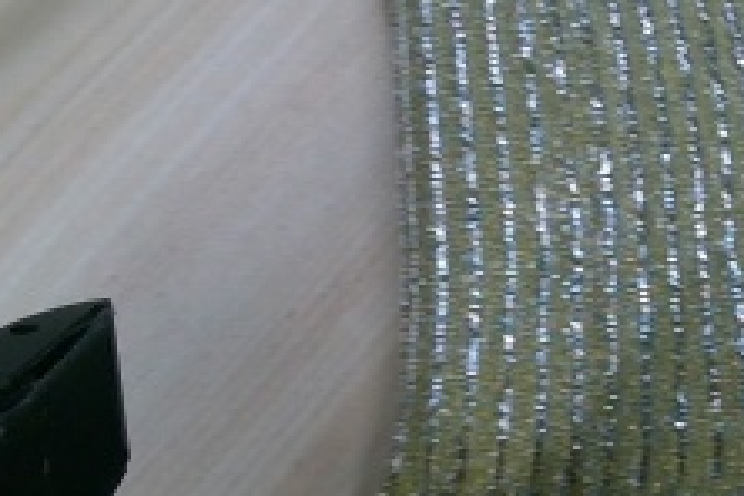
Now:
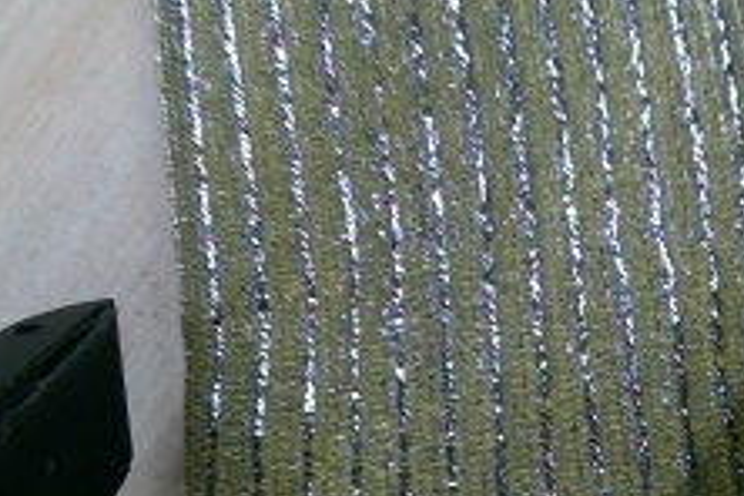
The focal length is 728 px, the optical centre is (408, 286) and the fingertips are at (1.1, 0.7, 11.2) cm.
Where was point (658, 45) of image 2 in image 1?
out of view
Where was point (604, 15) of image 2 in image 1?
[728, 92]
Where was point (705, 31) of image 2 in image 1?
out of view
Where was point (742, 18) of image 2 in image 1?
out of view
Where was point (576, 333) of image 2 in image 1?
[701, 311]
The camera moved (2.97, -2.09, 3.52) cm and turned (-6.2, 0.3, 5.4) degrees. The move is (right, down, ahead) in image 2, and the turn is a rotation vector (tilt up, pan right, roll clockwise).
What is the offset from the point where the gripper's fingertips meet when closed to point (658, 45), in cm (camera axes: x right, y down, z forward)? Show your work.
In image 1: out of view, so can't triangulate
Estimated depth ≈ 11.8 cm
Right of the camera = (x − centre x) × depth / focal length = (658 − 408) × 11.8 / 728 = 4.1 cm
Down from the camera = (y − centre y) × depth / focal length = (45 − 286) × 11.8 / 728 = -3.9 cm
Offset = (right, down, depth) − fingertips = (4.1, -3.9, 11.8) − (1.1, 0.7, 11.2) = (3.0, -4.6, 0.6) cm
Would the fingertips close on that exact spot? no
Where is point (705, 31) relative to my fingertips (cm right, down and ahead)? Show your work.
In image 1: out of view, so can't triangulate
Estimated depth ≈ 11.9 cm
Right of the camera = (x − centre x) × depth / focal length = (705 − 408) × 11.9 / 728 = 4.9 cm
Down from the camera = (y − centre y) × depth / focal length = (31 − 286) × 11.9 / 728 = -4.2 cm
Offset = (right, down, depth) − fingertips = (4.9, -4.2, 11.9) − (1.1, 0.7, 11.2) = (3.8, -4.9, 0.7) cm
Would the fingertips close on that exact spot? no
